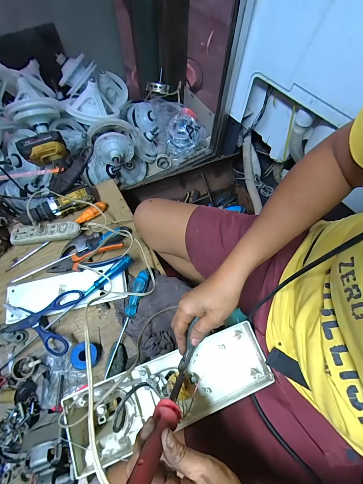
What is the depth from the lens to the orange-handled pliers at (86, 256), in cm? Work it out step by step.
Edges: (47, 272), (124, 244)
True span across the line of sight ≈ 20.0 cm
Span in the image = √((124 − 47)² + (272 − 244)²) = 82 px
Focal length ≈ 250 px
Distance = focal length × true span / span in the image = 250 × 20.0 / 82 = 61.0 cm
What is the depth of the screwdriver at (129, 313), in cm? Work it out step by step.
Edges: (146, 269), (103, 378)
True span across the line of sight ≈ 26.5 cm
Span in the image = √((146 − 103)² + (378 − 269)²) = 117 px
Distance = focal length × true span / span in the image = 250 × 26.5 / 117 = 56.6 cm
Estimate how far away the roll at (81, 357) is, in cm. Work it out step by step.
Edges: (70, 356), (101, 356)
True span across the line of sight ≈ 6.7 cm
Span in the image = 101 − 70 = 31 px
Distance = focal length × true span / span in the image = 250 × 6.7 / 31 = 54.0 cm
